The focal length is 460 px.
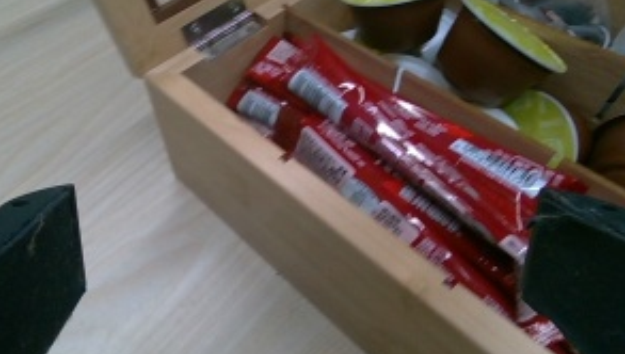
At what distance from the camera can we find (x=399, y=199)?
0.166m

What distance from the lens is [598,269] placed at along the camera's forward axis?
0.079 metres

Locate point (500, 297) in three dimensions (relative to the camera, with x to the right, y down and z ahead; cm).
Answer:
(5.9, 3.8, 15.3)

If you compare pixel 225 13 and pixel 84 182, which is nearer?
pixel 225 13

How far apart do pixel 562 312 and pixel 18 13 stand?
421 millimetres

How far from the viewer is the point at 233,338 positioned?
20.5cm

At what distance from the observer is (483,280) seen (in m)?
0.154

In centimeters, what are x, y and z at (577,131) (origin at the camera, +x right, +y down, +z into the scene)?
(11.9, -2.1, 22.3)

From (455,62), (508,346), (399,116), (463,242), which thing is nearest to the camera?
(508,346)

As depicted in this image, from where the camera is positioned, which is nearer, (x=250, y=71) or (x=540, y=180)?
(x=540, y=180)

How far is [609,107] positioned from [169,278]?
0.221 metres

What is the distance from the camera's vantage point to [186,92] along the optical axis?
0.637 feet

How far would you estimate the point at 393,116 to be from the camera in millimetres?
180

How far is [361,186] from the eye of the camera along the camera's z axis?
16.4 cm

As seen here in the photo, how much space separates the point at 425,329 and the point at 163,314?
120mm

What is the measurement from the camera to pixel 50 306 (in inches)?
2.94

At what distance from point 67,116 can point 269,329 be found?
19.3cm

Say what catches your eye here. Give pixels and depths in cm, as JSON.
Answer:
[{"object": "red packets", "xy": [404, 152], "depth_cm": 17.1}, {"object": "green-topped capsules", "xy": [500, 45], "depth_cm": 19.2}, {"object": "box wall", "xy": [342, 244], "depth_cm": 15.9}]
